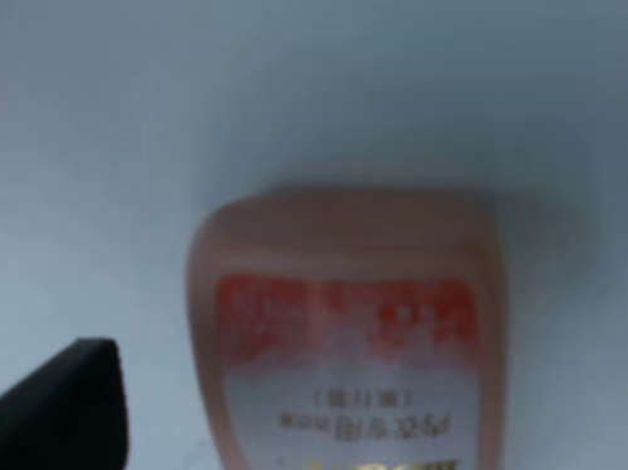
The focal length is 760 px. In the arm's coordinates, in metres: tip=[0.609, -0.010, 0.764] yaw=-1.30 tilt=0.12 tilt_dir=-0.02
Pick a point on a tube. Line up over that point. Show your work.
Tube: pixel (349, 326)
Going straight down, the gripper lands at: (401, 373)
Gap right in the image ≈ -0.008 m
Gap up in the image ≈ 0.008 m
Image right, in the arm's axes = (cos(yaw), sin(yaw)) = (cos(-1.30), sin(-1.30)) = (0.267, -0.964)
Image up, in the arm's axes = (-sin(yaw), cos(yaw)) = (0.964, 0.267)
Move = gap right · image right + gap up · image up = -0.008 · (0.267, -0.964) + 0.008 · (0.964, 0.267) = (0.006, 0.010) m
New position = tip + move = (0.609, -0.010) + (0.006, 0.010) = (0.615, 0.000) m
Distance to move = √(0.006² + 0.010²) = 0.012 m
Already lined up (within 0.02 m)? 0.012 < 0.02, so yes
